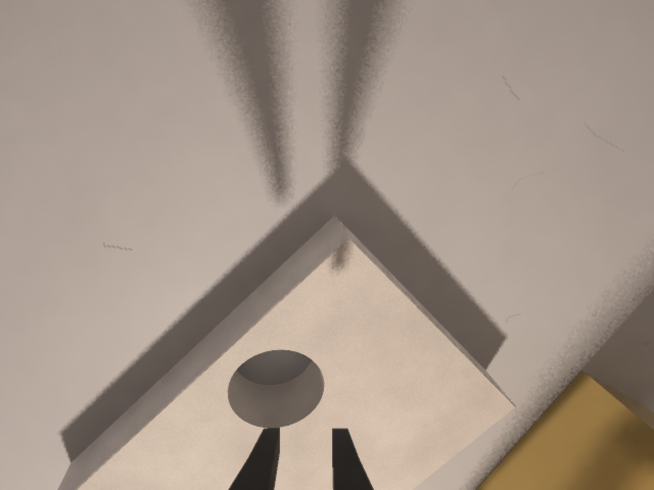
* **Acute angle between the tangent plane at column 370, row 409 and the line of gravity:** 90°
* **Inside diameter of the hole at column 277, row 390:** 0.04 m
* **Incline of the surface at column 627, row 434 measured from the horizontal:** 90°
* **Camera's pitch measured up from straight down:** 23°
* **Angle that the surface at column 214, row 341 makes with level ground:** 90°
